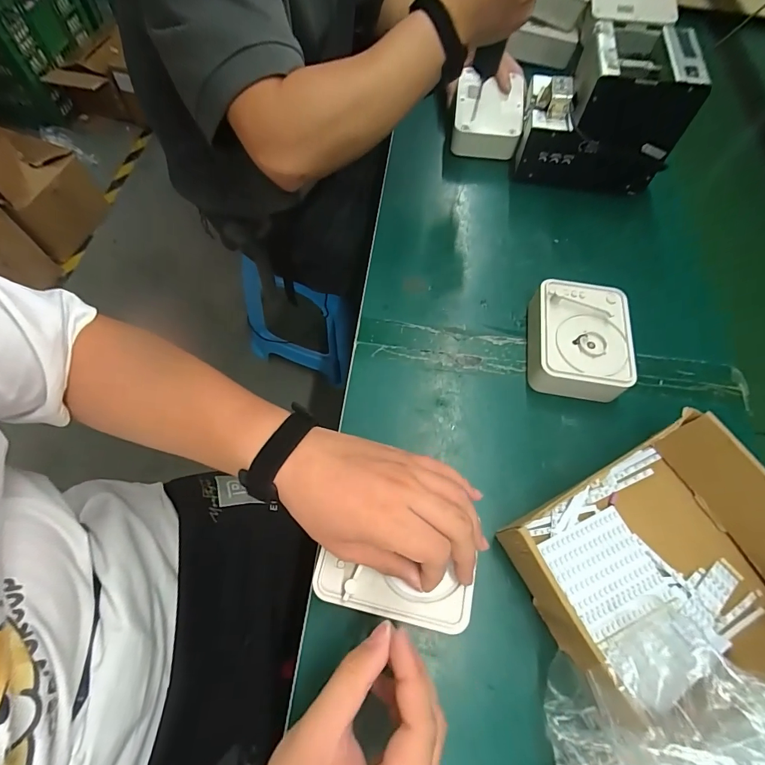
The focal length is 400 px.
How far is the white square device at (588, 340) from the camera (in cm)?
44.6
